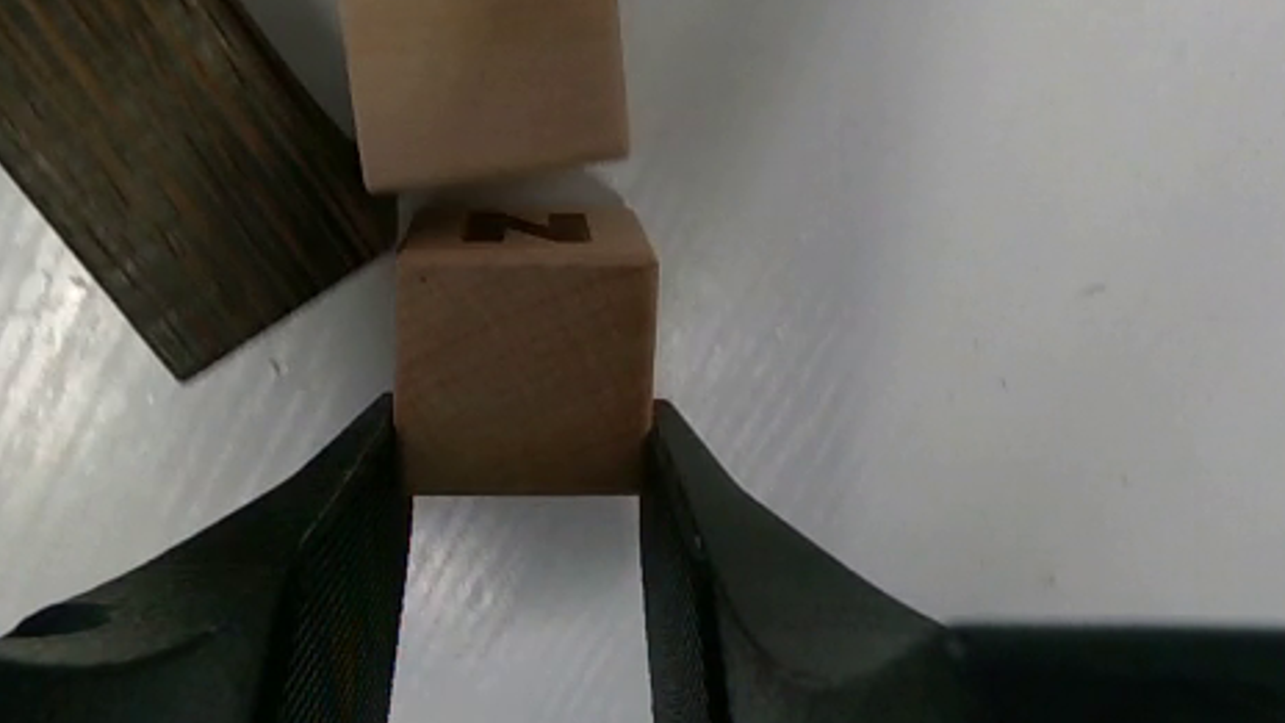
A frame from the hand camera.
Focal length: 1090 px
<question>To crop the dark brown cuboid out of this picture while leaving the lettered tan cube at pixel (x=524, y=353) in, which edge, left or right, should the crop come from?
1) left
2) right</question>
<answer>1</answer>
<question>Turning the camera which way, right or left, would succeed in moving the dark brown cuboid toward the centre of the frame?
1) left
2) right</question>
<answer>1</answer>
